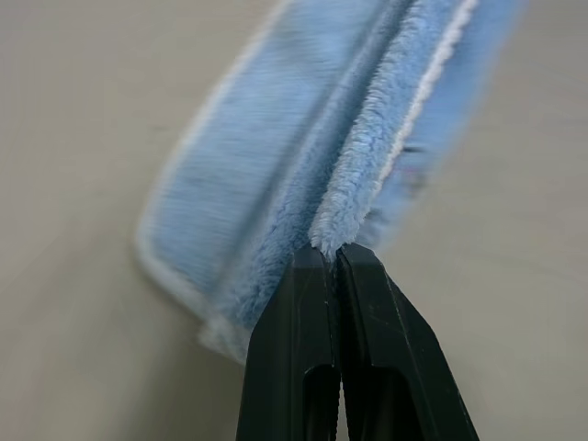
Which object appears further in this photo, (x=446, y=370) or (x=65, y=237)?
(x=65, y=237)

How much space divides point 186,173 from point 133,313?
0.06 m

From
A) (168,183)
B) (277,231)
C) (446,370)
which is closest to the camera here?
(446,370)

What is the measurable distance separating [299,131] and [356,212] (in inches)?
1.95

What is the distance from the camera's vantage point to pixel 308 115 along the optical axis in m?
0.14

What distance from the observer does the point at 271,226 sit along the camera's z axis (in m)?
0.11

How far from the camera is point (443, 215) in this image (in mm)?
116

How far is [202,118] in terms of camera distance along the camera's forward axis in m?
0.16

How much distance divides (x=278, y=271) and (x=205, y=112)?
9.1cm

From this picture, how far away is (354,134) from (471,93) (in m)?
0.05

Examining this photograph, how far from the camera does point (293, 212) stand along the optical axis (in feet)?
0.36

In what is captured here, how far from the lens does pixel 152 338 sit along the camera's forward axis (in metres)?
0.12

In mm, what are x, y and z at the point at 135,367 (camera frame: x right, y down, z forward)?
(-53, 49, 120)

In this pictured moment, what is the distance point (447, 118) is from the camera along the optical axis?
0.12 m

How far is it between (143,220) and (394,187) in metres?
0.10

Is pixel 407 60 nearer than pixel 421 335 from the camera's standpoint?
No

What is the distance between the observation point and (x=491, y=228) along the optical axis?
4.52 inches

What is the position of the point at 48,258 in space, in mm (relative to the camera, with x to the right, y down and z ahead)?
(-98, 15, 143)

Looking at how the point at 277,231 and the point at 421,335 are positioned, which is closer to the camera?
the point at 421,335

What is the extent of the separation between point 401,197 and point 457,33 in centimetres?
6.2

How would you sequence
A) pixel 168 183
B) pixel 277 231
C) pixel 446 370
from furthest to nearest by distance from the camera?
1. pixel 168 183
2. pixel 277 231
3. pixel 446 370

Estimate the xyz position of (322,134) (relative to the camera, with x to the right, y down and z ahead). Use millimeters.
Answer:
(10, -30, 124)

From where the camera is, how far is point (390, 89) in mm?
112
